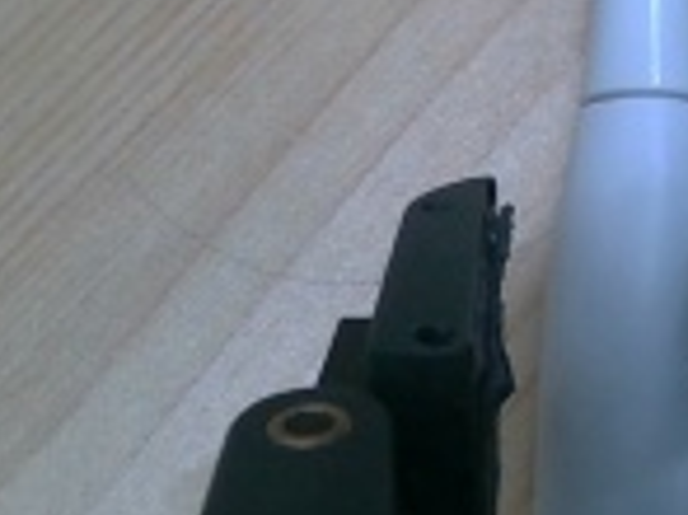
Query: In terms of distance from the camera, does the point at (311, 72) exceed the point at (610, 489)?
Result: Yes.
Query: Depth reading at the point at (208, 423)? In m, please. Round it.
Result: ~0.14 meters.
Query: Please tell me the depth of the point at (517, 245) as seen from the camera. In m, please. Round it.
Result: ~0.13 meters.
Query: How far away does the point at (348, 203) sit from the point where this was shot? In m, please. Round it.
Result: ~0.14 meters.
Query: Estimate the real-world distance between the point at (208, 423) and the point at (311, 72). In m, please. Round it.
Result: ~0.05 meters.
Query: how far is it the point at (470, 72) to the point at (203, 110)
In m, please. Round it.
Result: ~0.04 meters.
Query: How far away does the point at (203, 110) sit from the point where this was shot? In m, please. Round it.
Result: ~0.14 meters.
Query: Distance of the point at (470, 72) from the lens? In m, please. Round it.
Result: ~0.13 meters.
